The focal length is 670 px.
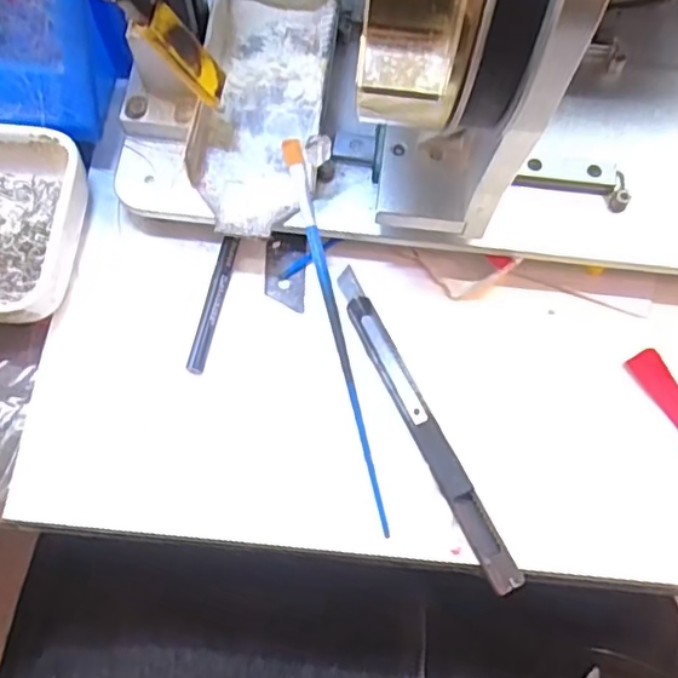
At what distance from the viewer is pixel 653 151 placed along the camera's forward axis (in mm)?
296

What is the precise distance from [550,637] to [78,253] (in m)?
0.302

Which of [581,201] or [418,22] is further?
[581,201]

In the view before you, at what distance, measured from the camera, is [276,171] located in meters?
0.284

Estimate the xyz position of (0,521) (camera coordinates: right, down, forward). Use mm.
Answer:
(-131, 71, 261)

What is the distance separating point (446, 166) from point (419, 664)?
0.249m

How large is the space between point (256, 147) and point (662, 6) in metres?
0.210

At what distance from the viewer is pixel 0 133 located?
27.9 centimetres

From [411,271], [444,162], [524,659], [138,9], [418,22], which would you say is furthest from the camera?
[524,659]

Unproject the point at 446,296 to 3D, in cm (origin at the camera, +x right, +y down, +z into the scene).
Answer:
(4.7, -1.9, 29.2)

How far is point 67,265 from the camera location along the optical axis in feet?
0.902

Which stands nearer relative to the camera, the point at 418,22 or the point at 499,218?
the point at 418,22

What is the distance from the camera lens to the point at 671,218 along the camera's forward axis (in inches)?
11.30

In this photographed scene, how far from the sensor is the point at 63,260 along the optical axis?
0.271 metres

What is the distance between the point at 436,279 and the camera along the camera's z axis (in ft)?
0.968

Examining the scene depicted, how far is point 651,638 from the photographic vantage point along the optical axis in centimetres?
36.6

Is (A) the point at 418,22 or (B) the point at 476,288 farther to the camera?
(B) the point at 476,288

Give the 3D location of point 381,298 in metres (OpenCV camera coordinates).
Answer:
(0.018, -0.017, 0.289)

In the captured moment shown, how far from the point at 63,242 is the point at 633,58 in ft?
0.882

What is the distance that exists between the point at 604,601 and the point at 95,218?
12.51 inches

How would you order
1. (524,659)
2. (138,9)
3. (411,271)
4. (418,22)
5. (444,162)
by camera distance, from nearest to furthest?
(418,22) → (138,9) → (444,162) → (411,271) → (524,659)

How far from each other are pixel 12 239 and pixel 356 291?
0.147 metres

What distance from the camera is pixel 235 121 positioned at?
0.292 metres
